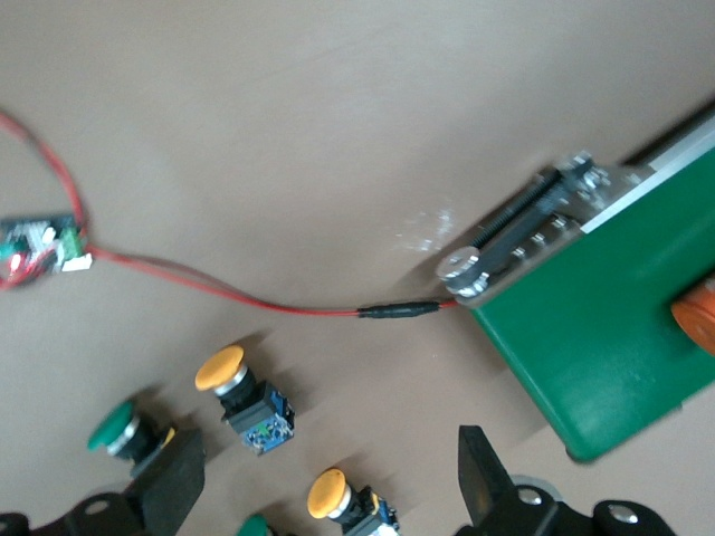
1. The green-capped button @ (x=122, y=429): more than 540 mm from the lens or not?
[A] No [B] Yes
A
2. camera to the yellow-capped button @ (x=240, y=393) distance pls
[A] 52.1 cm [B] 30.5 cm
B
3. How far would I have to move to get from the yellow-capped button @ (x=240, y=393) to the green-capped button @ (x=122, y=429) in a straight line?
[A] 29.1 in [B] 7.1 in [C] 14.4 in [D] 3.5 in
D
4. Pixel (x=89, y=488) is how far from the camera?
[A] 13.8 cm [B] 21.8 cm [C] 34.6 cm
C
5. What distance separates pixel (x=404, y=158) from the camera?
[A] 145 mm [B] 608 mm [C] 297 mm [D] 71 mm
C
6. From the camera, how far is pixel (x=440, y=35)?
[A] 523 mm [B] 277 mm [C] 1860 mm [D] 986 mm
B
